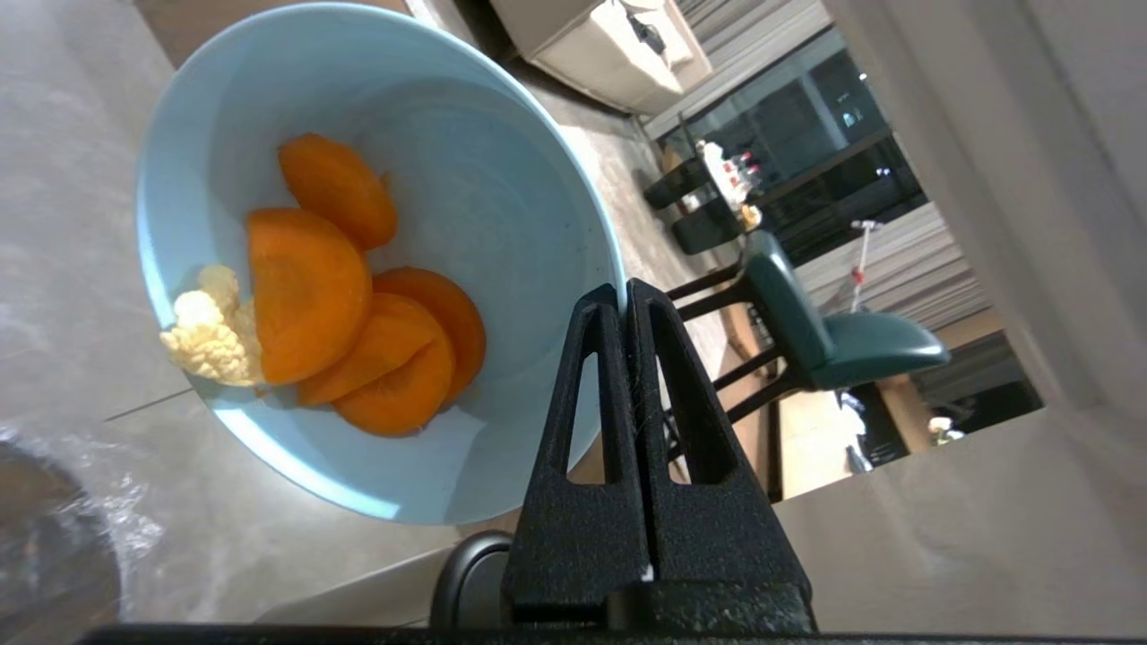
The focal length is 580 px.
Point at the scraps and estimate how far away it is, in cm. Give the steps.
Location: (350, 296)
Opposite edges: (247, 245), (462, 390)
Size in the image = sqrt((462 - 247)^2 + (390 - 245)^2) = 259 px
True size ≈ 6.6 cm
Depth = focal length * true size / size in the image = 580 * 6.6 / 259 = 14.8 cm
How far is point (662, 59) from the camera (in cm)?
359.1
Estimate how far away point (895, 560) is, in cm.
54.3
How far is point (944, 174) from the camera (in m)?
0.52
